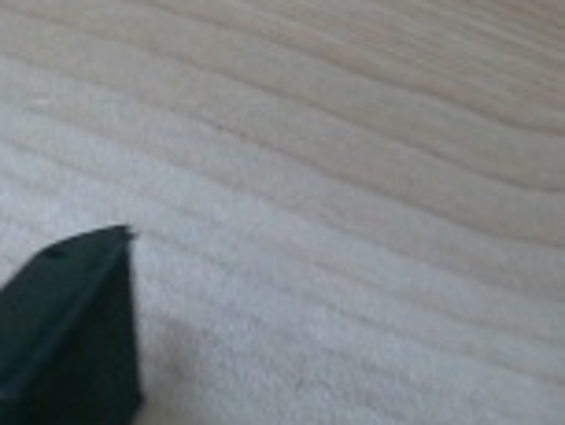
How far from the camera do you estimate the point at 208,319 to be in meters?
0.11

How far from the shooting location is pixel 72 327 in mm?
74

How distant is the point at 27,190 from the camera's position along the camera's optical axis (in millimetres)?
124

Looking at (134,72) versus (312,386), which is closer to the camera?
(312,386)

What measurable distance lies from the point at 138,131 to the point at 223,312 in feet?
0.11

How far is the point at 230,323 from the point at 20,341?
46mm

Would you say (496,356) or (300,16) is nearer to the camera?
(496,356)

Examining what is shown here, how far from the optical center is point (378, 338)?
0.11 m

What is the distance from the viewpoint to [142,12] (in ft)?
0.45

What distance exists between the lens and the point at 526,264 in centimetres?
11.2

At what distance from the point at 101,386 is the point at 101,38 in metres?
0.07

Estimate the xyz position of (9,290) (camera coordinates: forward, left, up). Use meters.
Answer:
(0.079, 0.026, -0.008)

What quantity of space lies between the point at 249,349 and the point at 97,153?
0.04 metres

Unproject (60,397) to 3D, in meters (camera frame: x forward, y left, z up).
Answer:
(0.072, 0.019, -0.016)

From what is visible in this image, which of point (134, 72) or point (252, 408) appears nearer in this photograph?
point (252, 408)

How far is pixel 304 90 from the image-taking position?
0.417 feet

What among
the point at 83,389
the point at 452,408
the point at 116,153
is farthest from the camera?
the point at 116,153

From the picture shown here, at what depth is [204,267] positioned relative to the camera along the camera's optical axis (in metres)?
0.12

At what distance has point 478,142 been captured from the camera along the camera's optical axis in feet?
0.40

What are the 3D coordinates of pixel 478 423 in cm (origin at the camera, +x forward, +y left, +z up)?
(10.3, -2.6, -2.8)

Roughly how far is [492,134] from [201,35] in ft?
0.16

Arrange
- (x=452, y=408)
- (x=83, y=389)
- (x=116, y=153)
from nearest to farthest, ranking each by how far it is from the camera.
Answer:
1. (x=83, y=389)
2. (x=452, y=408)
3. (x=116, y=153)
